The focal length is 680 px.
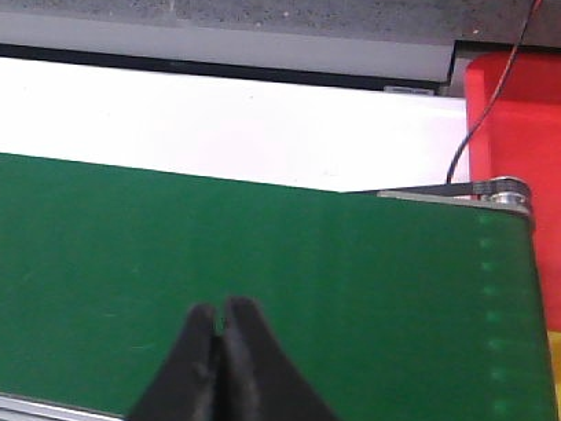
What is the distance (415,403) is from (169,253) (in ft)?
0.443

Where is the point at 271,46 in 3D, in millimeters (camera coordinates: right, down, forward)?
(-7, -136, 554)

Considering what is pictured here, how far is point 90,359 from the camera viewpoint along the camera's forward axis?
11.79 inches

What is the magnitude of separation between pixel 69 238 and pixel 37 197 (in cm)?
4.0

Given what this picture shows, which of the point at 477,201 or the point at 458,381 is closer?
the point at 458,381

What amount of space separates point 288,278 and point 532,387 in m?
0.113

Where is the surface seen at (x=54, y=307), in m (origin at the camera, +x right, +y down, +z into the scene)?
(-0.108, 0.046, 0.318)

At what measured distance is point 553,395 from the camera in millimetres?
297

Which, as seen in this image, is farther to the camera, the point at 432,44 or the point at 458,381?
the point at 432,44

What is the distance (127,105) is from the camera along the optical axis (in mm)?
548

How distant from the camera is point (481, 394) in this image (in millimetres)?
294

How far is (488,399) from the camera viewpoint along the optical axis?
11.51 inches

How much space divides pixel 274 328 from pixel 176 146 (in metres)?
0.235

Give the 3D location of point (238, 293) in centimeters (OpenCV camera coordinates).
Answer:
(-2.0, 4.0, 32.6)

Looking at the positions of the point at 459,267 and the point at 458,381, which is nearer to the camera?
the point at 458,381

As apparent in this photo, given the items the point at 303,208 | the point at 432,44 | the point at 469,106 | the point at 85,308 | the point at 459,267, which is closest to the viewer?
the point at 85,308

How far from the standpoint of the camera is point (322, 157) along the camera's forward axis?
19.78 inches

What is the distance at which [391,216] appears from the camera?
0.362 m

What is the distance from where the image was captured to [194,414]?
8.0 centimetres

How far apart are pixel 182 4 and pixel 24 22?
157 millimetres

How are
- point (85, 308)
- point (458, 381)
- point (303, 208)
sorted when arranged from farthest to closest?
point (303, 208), point (85, 308), point (458, 381)

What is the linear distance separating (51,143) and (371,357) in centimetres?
32.2

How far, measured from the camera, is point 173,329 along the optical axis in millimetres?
311
